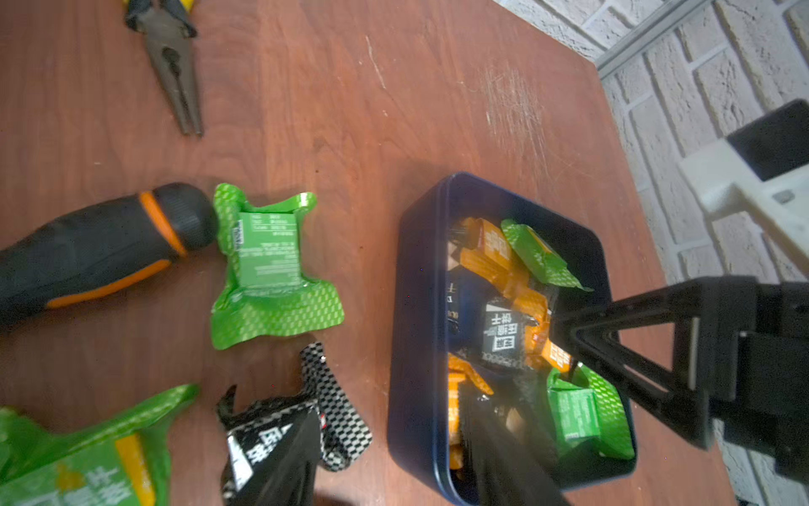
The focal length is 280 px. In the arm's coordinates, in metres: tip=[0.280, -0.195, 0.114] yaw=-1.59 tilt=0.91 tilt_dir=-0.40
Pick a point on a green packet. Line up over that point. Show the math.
Green packet: at (271, 301)
Where the gripper would land: (331, 399)
Error right in the image ≈ -0.042 m
Error up in the image ≈ 0.054 m
Image right, in the arm's axes = (cos(yaw), sin(yaw)) = (cos(-1.59), sin(-1.59)) = (-0.019, -1.000)
Image up, in the arm's axes = (-sin(yaw), cos(yaw)) = (1.000, -0.019)
Move = error right * image right + error up * image up = -0.042 * (-0.019, -1.000) + 0.054 * (1.000, -0.019) = (0.055, 0.041) m
New position = tip + move = (0.280, -0.195) + (0.055, 0.041) = (0.335, -0.154) m
Length of the move = sqrt(0.055^2 + 0.041^2) = 0.069 m
Lined up already (within 0.02 m)? 0.069 >= 0.02, so no
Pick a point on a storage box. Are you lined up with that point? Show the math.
Storage box: at (419, 280)
Where the gripper would land: (331, 399)
Error right in the image ≈ 0.051 m
Error up in the image ≈ 0.072 m
Image right, in the arm's axes = (cos(yaw), sin(yaw)) = (cos(-1.59), sin(-1.59)) = (-0.019, -1.000)
Image up, in the arm's axes = (-sin(yaw), cos(yaw)) = (1.000, -0.019)
Move = error right * image right + error up * image up = 0.051 * (-0.019, -1.000) + 0.072 * (1.000, -0.019) = (0.071, -0.052) m
New position = tip + move = (0.280, -0.195) + (0.071, -0.052) = (0.351, -0.247) m
Length of the move = sqrt(0.071^2 + (-0.052)^2) = 0.088 m
Lined up (within 0.02 m)? 0.088 >= 0.02, so no
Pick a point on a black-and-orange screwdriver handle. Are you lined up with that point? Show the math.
Black-and-orange screwdriver handle: at (108, 245)
Where the gripper would land: (331, 399)
Error right in the image ≈ -0.122 m
Error up in the image ≈ 0.073 m
Image right, in the arm's axes = (cos(yaw), sin(yaw)) = (cos(-1.59), sin(-1.59)) = (-0.019, -1.000)
Image up, in the arm's axes = (-sin(yaw), cos(yaw)) = (1.000, -0.019)
Move = error right * image right + error up * image up = -0.122 * (-0.019, -1.000) + 0.073 * (1.000, -0.019) = (0.075, 0.121) m
New position = tip + move = (0.280, -0.195) + (0.075, 0.121) = (0.355, -0.074) m
Length of the move = sqrt(0.075^2 + 0.121^2) = 0.142 m
Lined up (within 0.02 m)? 0.142 >= 0.02, so no
